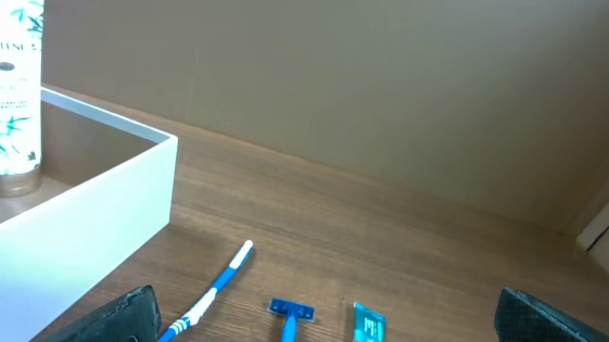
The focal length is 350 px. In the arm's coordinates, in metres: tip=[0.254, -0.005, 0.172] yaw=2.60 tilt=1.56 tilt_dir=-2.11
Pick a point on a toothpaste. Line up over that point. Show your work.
Toothpaste: at (369, 321)
Spot straight below the gripper: below the picture
Offset right in the picture ≈ 0.085 m
Offset up in the picture ≈ 0.167 m
Picture right, in the arm's axes = (cos(yaw), sin(yaw)) = (cos(2.60), sin(2.60)) = (-0.857, 0.516)
Picture up, in the arm's axes = (-sin(yaw), cos(yaw)) = (-0.516, -0.857)
Move = offset right × picture right + offset up × picture up = 0.085 × (-0.857, 0.516) + 0.167 × (-0.516, -0.857) = (-0.159, -0.099) m
New position = tip + move = (0.254, -0.005) + (-0.159, -0.099) = (0.095, -0.104) m
Length of the move = √((-0.159)² + (-0.099)²) = 0.187 m
Lined up before moving (within 0.02 m)? 0.187 ≥ 0.02, so no
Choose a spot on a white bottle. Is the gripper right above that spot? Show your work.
White bottle: at (27, 27)
Spot straight below the gripper: below the picture
Offset right in the picture ≈ -0.270 m
Offset up in the picture ≈ 0.246 m
Picture right, in the arm's axes = (cos(yaw), sin(yaw)) = (cos(2.60), sin(2.60)) = (-0.857, 0.516)
Picture up, in the arm's axes = (-sin(yaw), cos(yaw)) = (-0.516, -0.857)
Move = offset right × picture right + offset up × picture up = -0.270 × (-0.857, 0.516) + 0.246 × (-0.516, -0.857) = (0.104, -0.350) m
New position = tip + move = (0.254, -0.005) + (0.104, -0.350) = (0.358, -0.355) m
Length of the move = √(0.104² + (-0.350)²) = 0.365 m
Lined up (within 0.02 m)? 0.365 ≥ 0.02, so no
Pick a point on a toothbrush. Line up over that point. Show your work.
Toothbrush: at (191, 317)
Spot straight below the gripper: below the picture
Offset right in the picture ≈ -0.066 m
Offset up in the picture ≈ 0.129 m
Picture right, in the arm's axes = (cos(yaw), sin(yaw)) = (cos(2.60), sin(2.60)) = (-0.857, 0.516)
Picture up, in the arm's axes = (-sin(yaw), cos(yaw)) = (-0.516, -0.857)
Move = offset right × picture right + offset up × picture up = -0.066 × (-0.857, 0.516) + 0.129 × (-0.516, -0.857) = (-0.010, -0.145) m
New position = tip + move = (0.254, -0.005) + (-0.010, -0.145) = (0.244, -0.150) m
Length of the move = √((-0.010)² + (-0.145)²) = 0.145 m
Lined up before moving (within 0.02 m)? 0.145 ≥ 0.02, so no
